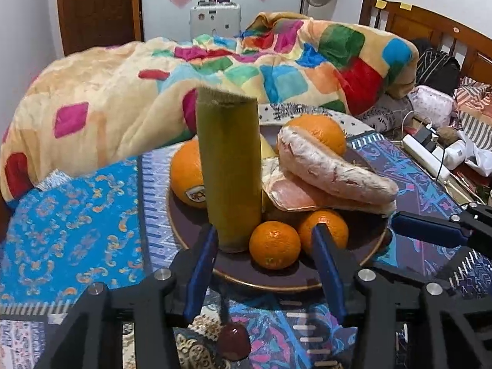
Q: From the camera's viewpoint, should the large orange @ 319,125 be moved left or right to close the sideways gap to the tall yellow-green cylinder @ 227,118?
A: left
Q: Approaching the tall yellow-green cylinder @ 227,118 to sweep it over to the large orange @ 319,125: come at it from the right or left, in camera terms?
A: left
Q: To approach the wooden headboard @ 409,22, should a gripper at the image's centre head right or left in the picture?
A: right
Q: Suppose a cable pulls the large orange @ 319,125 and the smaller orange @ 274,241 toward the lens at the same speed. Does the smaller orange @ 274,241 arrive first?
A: yes
